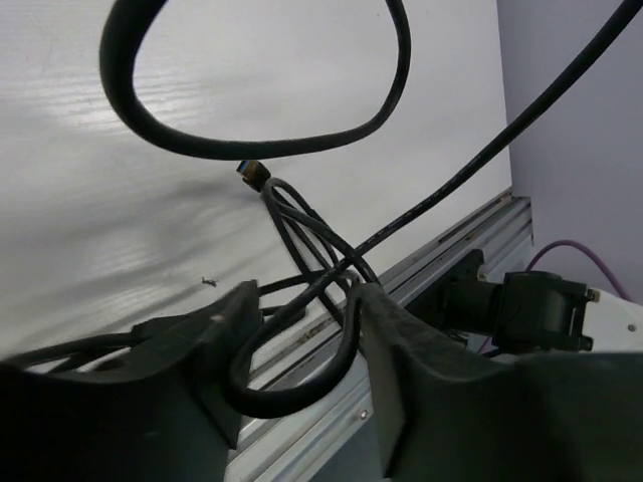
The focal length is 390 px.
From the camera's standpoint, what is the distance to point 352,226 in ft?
1.181

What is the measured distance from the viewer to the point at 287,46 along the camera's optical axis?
296 millimetres

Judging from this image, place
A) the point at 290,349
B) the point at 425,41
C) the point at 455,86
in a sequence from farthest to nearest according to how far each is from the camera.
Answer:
1. the point at 455,86
2. the point at 425,41
3. the point at 290,349

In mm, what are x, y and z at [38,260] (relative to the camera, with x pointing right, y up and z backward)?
(-143, -7, -195)

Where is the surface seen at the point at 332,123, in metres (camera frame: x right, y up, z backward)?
(0.006, 0.105, -0.333)

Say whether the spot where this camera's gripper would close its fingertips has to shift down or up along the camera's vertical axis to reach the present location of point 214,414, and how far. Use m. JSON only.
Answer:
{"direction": "down", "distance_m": 0.024}

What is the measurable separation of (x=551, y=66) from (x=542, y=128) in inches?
3.45

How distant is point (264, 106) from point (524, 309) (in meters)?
0.301

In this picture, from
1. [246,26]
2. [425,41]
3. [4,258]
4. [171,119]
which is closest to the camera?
[4,258]

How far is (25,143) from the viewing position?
18.9 centimetres

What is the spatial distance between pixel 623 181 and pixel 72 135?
0.675 metres

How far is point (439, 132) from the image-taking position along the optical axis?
45.7cm

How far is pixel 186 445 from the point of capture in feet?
0.246

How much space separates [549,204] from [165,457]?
0.710m

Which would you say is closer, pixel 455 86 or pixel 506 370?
pixel 506 370

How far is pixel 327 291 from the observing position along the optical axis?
1.120ft

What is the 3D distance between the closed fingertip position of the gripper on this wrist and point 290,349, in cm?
18.4

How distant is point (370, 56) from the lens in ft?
1.191

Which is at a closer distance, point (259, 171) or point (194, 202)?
point (194, 202)

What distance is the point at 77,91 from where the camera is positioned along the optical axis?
0.664 feet

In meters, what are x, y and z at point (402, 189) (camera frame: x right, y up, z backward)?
(0.082, 0.060, -0.412)

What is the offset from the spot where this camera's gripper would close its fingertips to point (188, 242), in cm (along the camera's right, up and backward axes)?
(-8.1, 1.9, -10.1)

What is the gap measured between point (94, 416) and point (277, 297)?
255 mm

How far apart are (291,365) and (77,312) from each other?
16.6 centimetres

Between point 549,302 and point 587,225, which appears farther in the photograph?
point 587,225

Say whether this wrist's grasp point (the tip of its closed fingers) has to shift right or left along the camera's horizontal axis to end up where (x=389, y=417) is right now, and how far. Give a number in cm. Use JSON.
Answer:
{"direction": "right", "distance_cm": 2.1}

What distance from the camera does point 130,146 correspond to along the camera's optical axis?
0.729ft
